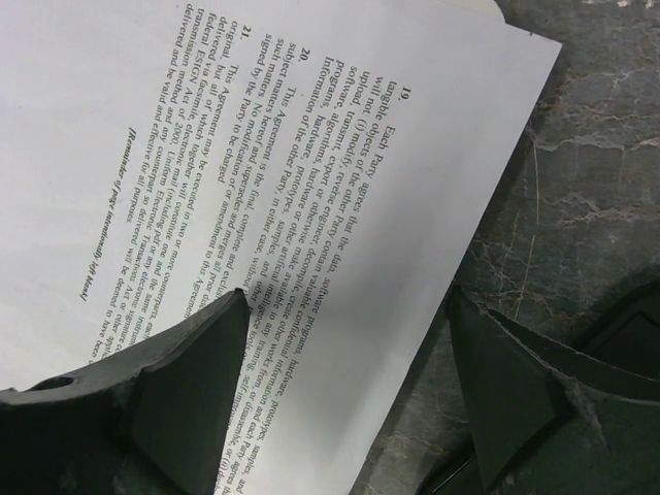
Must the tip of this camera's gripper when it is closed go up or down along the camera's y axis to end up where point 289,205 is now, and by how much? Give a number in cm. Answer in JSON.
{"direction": "up", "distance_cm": 3.2}

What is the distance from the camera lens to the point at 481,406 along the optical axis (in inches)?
4.39

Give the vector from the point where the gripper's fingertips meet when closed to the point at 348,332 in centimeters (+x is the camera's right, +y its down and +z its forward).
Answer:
(0.0, 1.3, 1.0)

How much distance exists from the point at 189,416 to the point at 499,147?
11.7 centimetres

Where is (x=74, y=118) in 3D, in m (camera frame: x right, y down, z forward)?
(-0.098, -0.050, 0.177)

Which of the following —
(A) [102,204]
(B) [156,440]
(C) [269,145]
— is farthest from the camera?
(A) [102,204]

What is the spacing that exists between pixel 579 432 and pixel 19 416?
0.072 m

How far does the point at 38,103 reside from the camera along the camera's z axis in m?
0.181

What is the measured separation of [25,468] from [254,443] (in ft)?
0.422

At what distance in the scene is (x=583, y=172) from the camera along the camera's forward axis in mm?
136

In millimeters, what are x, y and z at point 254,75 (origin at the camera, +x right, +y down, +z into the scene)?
(-26, -59, 155)

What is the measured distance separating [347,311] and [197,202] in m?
0.068

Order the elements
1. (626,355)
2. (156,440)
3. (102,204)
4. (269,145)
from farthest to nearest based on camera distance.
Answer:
1. (102,204)
2. (269,145)
3. (626,355)
4. (156,440)

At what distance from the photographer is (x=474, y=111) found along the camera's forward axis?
0.462 feet

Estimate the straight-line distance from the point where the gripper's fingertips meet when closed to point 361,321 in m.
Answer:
0.013

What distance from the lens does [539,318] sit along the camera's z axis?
144 millimetres

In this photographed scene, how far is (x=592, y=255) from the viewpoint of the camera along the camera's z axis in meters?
0.138

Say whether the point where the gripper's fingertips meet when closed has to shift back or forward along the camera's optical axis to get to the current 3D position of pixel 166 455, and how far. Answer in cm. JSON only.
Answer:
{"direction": "back", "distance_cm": 6.4}

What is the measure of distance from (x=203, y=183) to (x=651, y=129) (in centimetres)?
14.8

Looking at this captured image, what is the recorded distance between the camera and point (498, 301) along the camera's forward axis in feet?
0.483

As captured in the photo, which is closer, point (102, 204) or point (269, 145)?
point (269, 145)

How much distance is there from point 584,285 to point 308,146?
0.102m

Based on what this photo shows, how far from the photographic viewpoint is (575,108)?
134 mm

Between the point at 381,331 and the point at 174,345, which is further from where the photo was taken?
the point at 381,331

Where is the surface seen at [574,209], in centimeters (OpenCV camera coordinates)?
(7.8, -1.2, 13.8)

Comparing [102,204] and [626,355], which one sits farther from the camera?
[102,204]

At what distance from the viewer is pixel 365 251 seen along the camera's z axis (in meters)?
0.154
